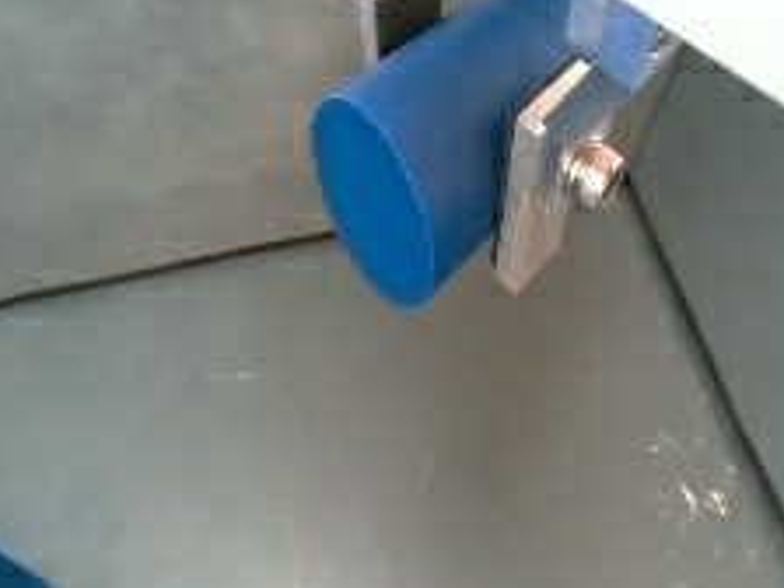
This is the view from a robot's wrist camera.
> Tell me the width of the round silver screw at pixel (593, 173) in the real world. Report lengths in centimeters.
1 cm
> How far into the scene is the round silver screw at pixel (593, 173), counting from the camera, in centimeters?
11 cm
